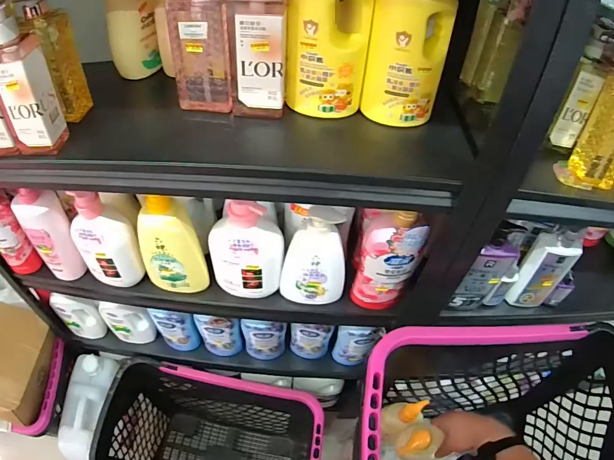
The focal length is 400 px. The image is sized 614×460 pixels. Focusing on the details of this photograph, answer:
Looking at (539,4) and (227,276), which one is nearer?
(539,4)

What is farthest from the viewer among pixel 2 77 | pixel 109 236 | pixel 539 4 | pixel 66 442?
pixel 66 442

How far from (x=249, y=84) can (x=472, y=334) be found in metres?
0.508

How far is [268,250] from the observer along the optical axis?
0.632 meters

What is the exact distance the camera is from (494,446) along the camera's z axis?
18.07 inches

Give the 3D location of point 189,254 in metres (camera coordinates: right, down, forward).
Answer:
(-0.197, 0.042, 0.650)

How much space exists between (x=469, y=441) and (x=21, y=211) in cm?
82.4

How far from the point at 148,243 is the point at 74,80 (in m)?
0.286

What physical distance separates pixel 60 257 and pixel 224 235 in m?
0.347

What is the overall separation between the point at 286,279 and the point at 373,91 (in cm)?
35.1

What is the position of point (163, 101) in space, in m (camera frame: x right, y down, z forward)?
(-0.230, -0.207, 0.591)

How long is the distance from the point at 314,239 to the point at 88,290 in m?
0.540

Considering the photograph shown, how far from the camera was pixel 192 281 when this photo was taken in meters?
0.692

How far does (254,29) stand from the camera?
41.7 centimetres

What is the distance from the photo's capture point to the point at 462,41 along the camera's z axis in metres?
0.582

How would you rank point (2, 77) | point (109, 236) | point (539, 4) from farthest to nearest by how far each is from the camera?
1. point (109, 236)
2. point (2, 77)
3. point (539, 4)

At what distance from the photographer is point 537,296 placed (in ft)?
2.356

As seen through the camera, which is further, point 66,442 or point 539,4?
point 66,442

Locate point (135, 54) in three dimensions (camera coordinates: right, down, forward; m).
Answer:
(-0.262, -0.269, 0.532)

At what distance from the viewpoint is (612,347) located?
62.8 cm

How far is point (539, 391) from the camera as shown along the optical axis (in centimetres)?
80.3

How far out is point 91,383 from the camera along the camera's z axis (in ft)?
3.121
